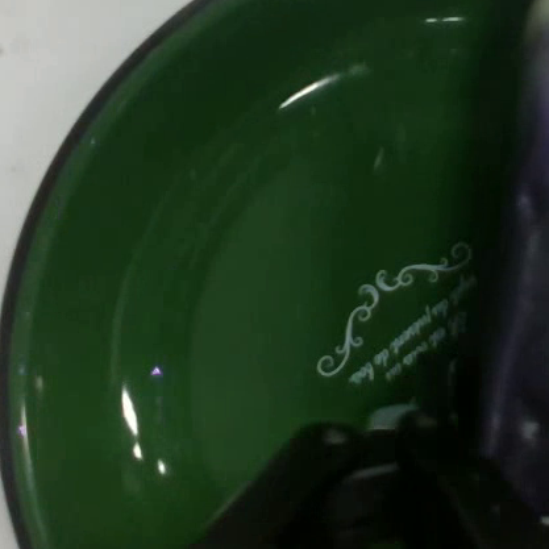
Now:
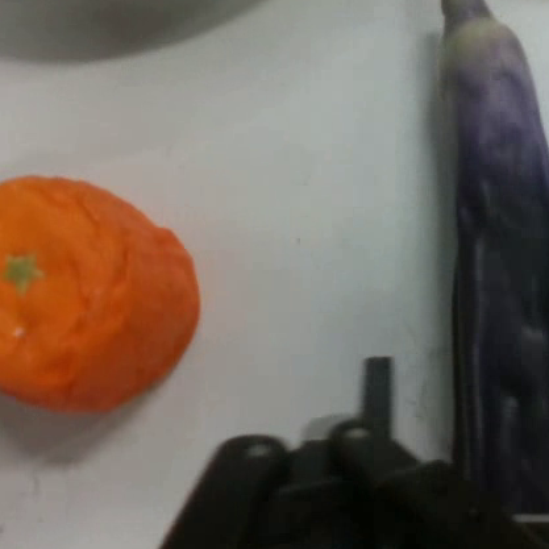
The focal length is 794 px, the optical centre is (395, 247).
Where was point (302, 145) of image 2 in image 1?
out of view
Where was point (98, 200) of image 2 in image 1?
out of view
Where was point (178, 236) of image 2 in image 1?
out of view
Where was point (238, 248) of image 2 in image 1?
out of view
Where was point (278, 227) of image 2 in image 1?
out of view
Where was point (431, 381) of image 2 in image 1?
out of view
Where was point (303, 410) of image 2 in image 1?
out of view
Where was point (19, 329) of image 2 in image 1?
out of view
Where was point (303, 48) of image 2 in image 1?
out of view
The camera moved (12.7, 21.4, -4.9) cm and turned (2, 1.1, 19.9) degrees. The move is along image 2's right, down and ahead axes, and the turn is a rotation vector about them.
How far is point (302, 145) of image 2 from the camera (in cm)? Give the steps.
Same point in image 1: out of view, so can't triangulate
Estimated depth ≈ 24.3 cm
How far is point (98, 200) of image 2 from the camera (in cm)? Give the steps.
Same point in image 1: out of view, so can't triangulate
Estimated depth ≈ 20.7 cm
